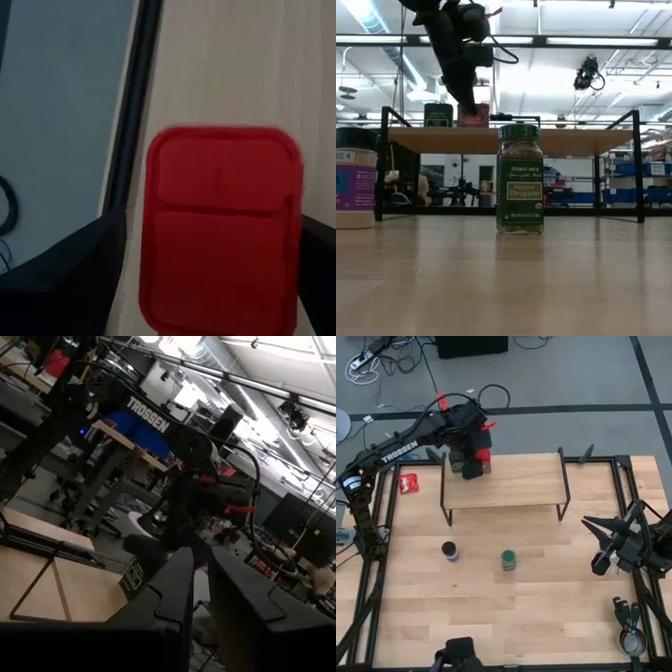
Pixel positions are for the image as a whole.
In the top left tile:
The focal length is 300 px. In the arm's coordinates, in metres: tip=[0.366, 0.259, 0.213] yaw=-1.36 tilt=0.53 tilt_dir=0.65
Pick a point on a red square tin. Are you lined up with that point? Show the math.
Red square tin: at (221, 231)
Going straight down, the gripper lands at: (205, 223)
Error right in the image ≈ 0.009 m
Error up in the image ≈ -0.002 m
Image right, in the arm's axes = (cos(yaw), sin(yaw)) = (cos(-1.36), sin(-1.36)) = (0.209, -0.978)
Image up, in the arm's axes = (-sin(yaw), cos(yaw)) = (0.978, 0.209)
Move = error right * image right + error up * image up = 0.009 * (0.209, -0.978) + (-0.002) * (0.978, 0.209) = (0.000, -0.009) m
New position = tip + move = (0.366, 0.259) + (0.000, -0.009) = (0.366, 0.250) m
Distance to move = sqrt(0.000^2 + (-0.009)^2) = 0.009 m
Lined up (within 0.02 m)? 0.009 < 0.02, so yes
